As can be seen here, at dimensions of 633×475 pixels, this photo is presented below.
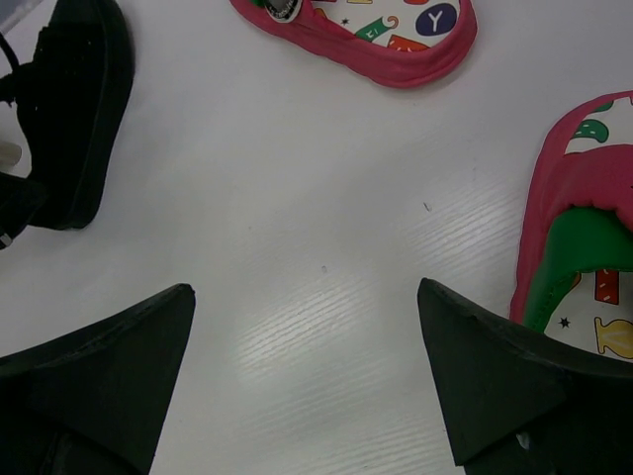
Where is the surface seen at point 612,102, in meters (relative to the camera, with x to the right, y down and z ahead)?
(0.172, -0.081, 0.226)

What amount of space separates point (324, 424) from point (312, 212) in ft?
0.53

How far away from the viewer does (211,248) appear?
1.126 ft

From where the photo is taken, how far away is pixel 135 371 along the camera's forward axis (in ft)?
0.34

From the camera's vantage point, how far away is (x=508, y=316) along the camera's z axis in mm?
258

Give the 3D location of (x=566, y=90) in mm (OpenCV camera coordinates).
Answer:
(170, -102, 264)

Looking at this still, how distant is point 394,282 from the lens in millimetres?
287

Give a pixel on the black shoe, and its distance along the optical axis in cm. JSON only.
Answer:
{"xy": [79, 109], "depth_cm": 36.0}

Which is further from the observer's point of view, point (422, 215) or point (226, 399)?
point (226, 399)

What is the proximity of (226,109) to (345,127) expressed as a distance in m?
0.12

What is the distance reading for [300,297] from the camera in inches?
12.17

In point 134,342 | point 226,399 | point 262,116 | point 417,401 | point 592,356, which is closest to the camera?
point 592,356

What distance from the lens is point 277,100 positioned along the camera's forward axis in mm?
340

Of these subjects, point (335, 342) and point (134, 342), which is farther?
point (335, 342)

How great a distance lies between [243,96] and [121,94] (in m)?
0.13

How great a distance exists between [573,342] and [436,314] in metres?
0.14

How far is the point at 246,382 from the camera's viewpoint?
1.032ft

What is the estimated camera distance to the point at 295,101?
0.33 meters
